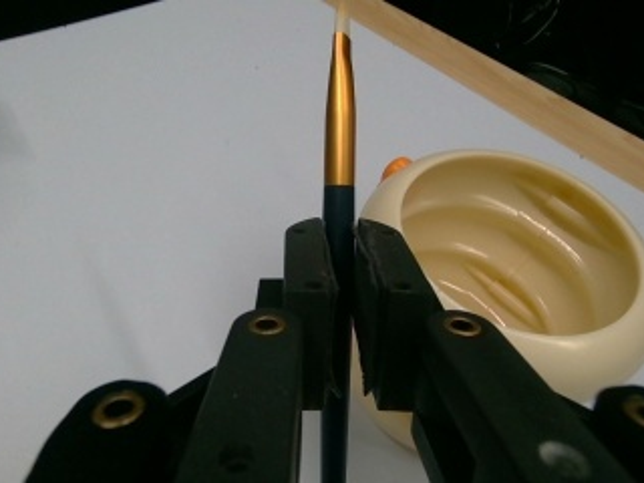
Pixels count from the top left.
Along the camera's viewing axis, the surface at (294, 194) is 11.6 in out.
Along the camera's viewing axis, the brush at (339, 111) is 3.8 in out.
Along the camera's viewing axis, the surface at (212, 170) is 11.9 in out.
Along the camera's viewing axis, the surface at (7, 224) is 10.2 in out.
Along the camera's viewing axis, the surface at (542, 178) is 7.0 in out.
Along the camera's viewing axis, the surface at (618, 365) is 5.2 in out.
